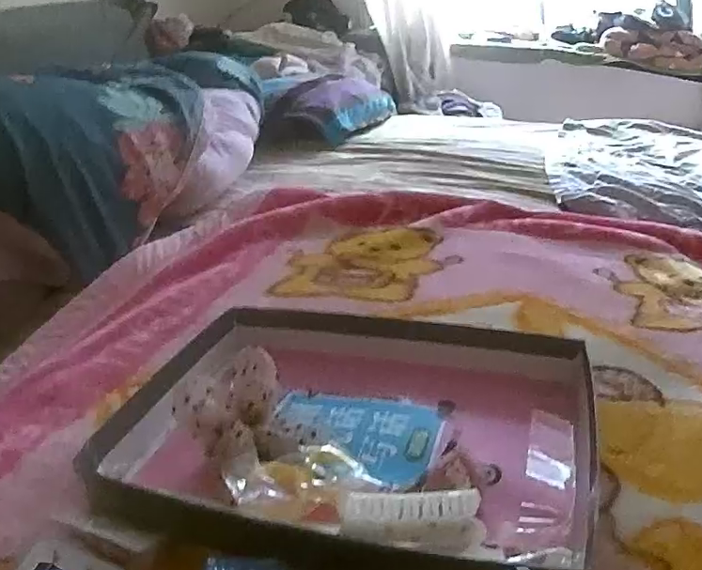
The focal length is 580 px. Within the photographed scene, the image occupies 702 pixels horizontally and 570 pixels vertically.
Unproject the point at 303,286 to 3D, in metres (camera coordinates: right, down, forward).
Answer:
(-0.052, 0.002, 0.629)

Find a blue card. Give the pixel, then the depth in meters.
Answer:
[364,437], 0.378 meters

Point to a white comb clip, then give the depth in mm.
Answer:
(409,508), 270 mm

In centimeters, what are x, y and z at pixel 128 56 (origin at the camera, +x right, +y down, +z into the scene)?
(-78.3, -89.5, 193.4)

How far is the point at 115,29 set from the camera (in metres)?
1.917

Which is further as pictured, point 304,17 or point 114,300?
point 304,17

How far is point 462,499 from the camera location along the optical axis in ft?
0.896

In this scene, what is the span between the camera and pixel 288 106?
4.678 feet

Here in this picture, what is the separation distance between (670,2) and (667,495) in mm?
3200

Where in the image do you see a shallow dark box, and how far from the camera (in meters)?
(587,404), 0.360 meters

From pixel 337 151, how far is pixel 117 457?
3.607ft

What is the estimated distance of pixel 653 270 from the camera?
0.628 meters

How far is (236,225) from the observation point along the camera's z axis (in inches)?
30.79

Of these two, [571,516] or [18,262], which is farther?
[18,262]

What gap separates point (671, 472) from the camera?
33.1cm

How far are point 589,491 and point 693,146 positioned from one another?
1.510 meters

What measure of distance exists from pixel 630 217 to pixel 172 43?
1872 mm

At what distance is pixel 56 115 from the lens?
0.608 meters

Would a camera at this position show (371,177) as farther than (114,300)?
Yes

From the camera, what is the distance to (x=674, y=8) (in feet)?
7.580
